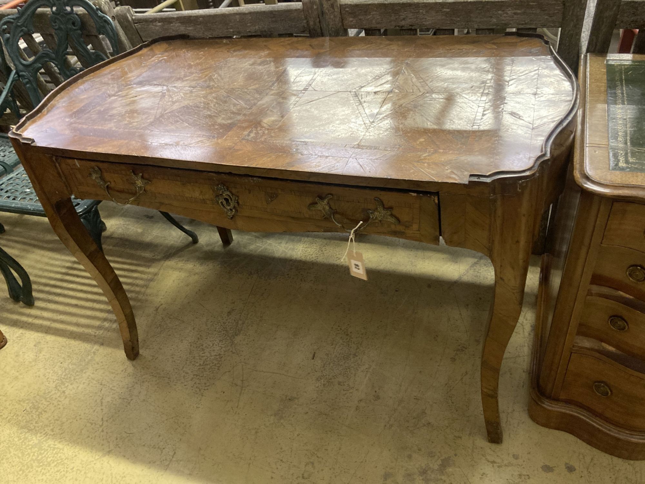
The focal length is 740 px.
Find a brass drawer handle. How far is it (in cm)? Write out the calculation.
Pixel: (372, 213)
Edges: (307, 207), (400, 220)
Apparent size = √((400 - 307)² + (220 - 207)²) = 94 px
Physical size ≈ 19.2 cm
Distance from the camera = focal length · physical size / apparent size = 740 · 19.2 / 94 = 151.1 cm
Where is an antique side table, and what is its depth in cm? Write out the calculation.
Pixel: (316, 147)
Edges: (14, 135), (564, 158)
Apparent size = √((564 - 14)² + (158 - 135)²) = 550 px
Physical size ≈ 123.6 cm
Distance from the camera = focal length · physical size / apparent size = 740 · 123.6 / 550 = 166.3 cm
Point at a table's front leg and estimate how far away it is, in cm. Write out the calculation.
Pixel: (509, 263)
Edges: (493, 195), (499, 441)
Apparent size = √((499 - 493)² + (441 - 195)²) = 246 px
Physical size ≈ 48.7 cm
Distance from the camera = focal length · physical size / apparent size = 740 · 48.7 / 246 = 146.5 cm
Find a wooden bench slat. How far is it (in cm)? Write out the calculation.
Pixel: (223, 21)
Edges: (134, 25), (303, 18)
Apparent size = √((303 - 134)² + (25 - 18)²) = 169 px
Physical size ≈ 51.6 cm
Distance from the camera = focal length · physical size / apparent size = 740 · 51.6 / 169 = 225.9 cm
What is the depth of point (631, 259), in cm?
148.7
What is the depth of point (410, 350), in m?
2.105
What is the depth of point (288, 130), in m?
1.644
